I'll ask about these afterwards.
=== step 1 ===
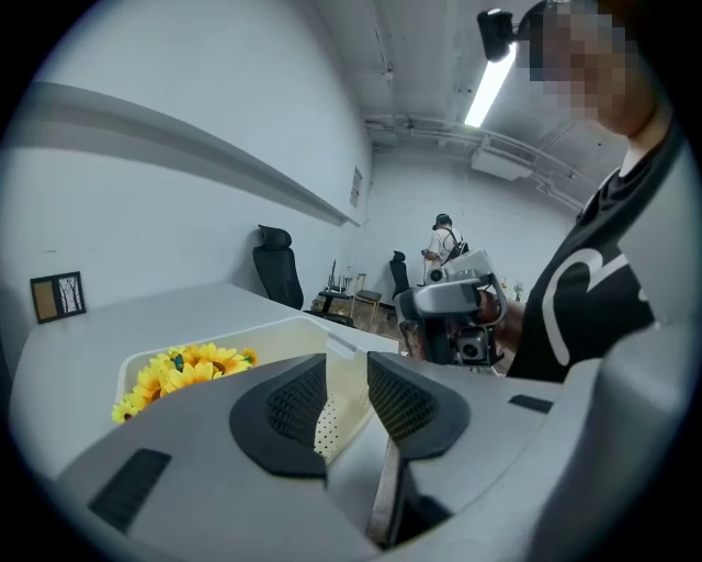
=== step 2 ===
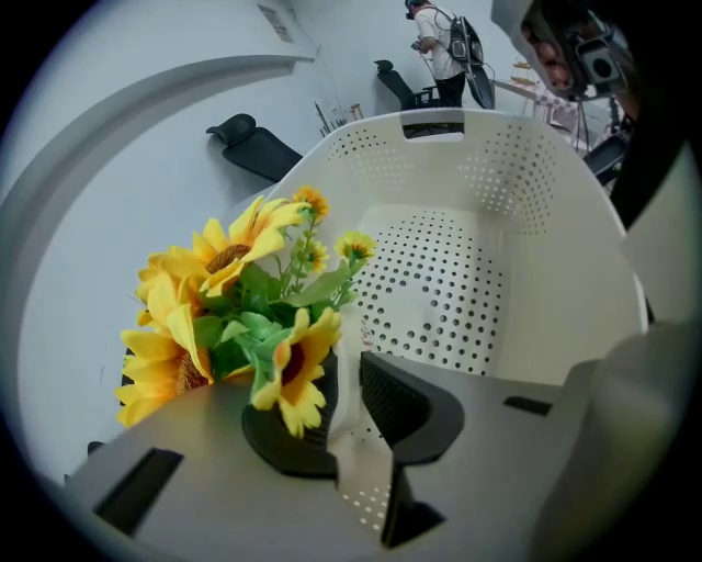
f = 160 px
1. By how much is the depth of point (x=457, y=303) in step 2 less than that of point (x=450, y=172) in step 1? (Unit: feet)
7 ft
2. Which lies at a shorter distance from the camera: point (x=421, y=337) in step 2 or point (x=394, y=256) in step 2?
point (x=421, y=337) in step 2
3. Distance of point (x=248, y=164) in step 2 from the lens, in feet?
2 ft
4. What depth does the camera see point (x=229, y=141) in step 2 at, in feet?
2 ft
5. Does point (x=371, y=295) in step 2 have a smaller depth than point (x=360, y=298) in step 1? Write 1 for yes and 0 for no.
1
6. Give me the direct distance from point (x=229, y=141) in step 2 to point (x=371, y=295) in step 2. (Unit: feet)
3 ft
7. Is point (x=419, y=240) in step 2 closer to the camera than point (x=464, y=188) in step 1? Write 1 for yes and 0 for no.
1
